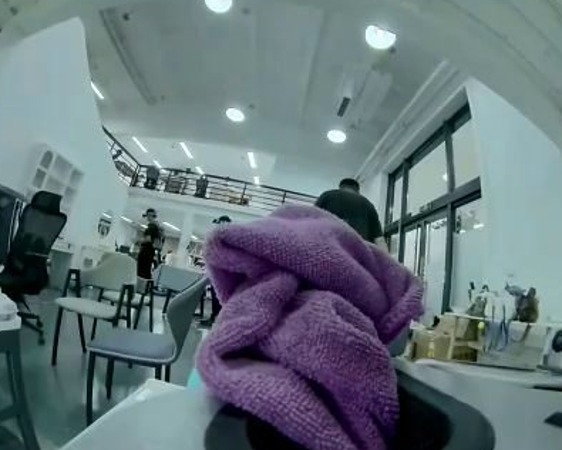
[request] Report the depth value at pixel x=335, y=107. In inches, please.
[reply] 183.3
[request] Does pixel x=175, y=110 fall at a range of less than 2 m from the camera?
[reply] no
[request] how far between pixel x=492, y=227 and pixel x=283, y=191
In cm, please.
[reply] 531.2
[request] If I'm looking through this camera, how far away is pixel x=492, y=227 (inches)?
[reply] 69.2
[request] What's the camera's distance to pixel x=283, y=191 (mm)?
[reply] 6407
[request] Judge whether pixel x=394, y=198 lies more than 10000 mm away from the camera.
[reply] no
